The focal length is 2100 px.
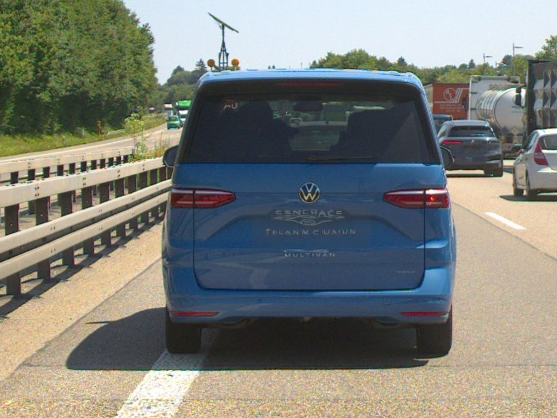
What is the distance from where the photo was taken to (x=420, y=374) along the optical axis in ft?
42.4

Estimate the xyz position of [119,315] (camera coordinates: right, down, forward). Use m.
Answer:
(-1.26, 0.83, 16.77)

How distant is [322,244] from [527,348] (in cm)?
220

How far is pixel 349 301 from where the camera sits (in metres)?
12.7

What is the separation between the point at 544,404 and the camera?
37.7 ft

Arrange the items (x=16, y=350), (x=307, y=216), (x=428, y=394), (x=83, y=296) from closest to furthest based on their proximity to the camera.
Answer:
(x=428, y=394) < (x=307, y=216) < (x=16, y=350) < (x=83, y=296)

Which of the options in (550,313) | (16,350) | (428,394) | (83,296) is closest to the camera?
(428,394)

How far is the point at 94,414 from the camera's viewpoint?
11.1m

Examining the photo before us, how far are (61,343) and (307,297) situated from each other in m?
2.56

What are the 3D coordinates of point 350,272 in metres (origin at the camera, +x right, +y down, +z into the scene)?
(0.44, 0.39, 12.82)

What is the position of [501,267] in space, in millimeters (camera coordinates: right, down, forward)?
(2348, 616, 22131)

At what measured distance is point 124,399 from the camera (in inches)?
464

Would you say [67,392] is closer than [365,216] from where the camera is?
Yes

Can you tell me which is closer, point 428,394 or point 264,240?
point 428,394

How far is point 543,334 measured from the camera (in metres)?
15.2

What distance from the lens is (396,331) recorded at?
1320cm

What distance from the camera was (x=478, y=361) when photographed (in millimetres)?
13471

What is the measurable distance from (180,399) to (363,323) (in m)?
1.53

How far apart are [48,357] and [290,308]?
6.25 feet

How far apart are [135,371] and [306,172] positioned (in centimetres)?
164

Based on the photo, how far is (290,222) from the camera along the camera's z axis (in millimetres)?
12792

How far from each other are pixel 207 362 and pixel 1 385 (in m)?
1.57

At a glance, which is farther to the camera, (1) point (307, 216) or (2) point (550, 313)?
(2) point (550, 313)
